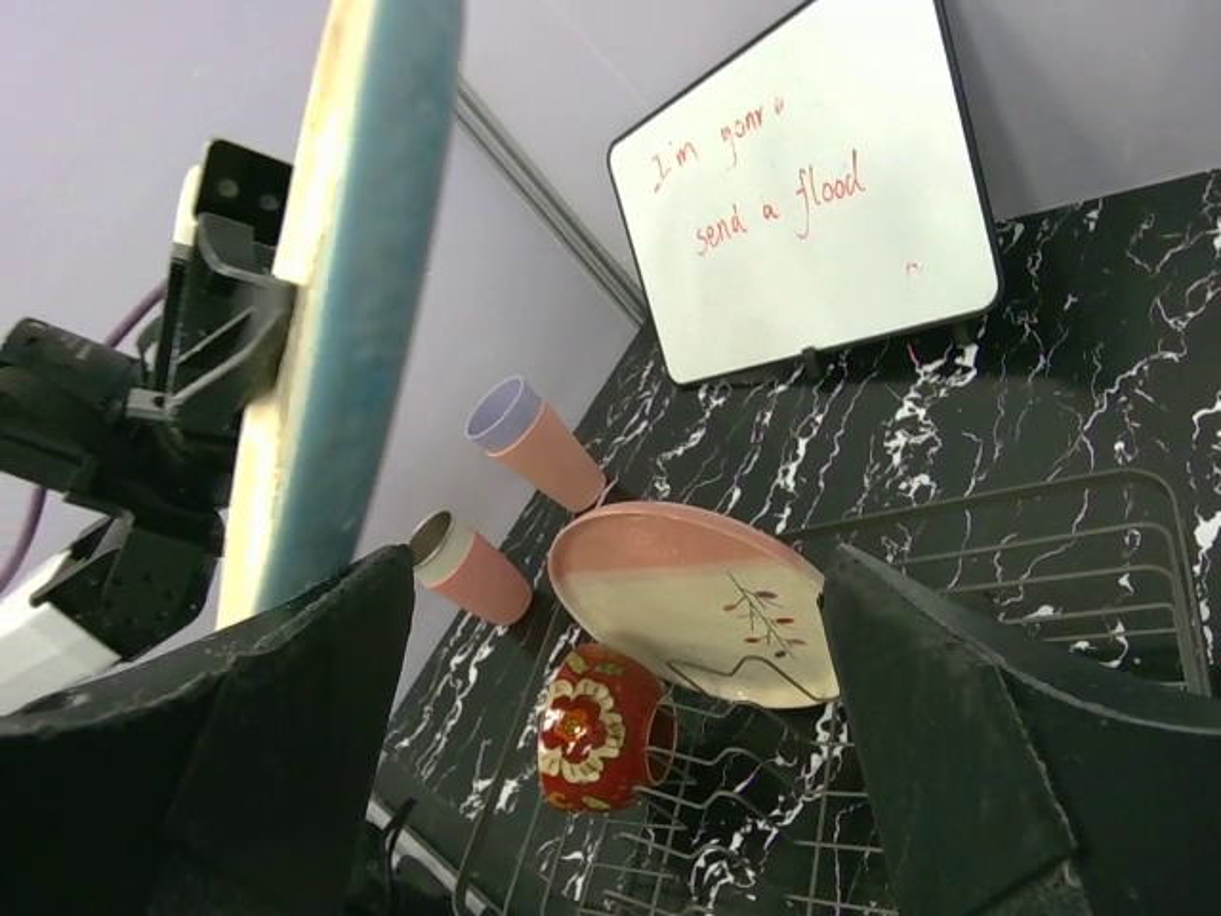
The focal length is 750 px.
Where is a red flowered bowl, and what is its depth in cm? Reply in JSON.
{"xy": [603, 716], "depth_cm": 47.7}
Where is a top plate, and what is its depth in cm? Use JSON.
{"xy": [680, 586], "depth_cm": 47.0}
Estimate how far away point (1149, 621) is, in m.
0.41
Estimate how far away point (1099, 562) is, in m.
0.45
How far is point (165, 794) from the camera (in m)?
0.07
